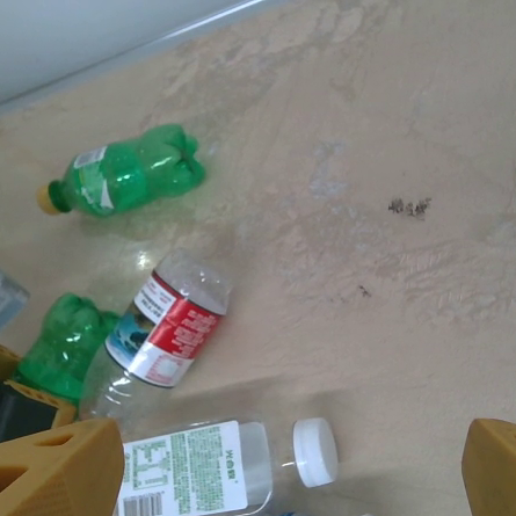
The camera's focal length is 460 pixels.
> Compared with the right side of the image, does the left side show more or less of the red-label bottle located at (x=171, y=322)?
more
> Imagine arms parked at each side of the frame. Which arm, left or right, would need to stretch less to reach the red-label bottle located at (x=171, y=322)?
left
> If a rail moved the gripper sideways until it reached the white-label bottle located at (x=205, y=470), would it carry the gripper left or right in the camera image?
left
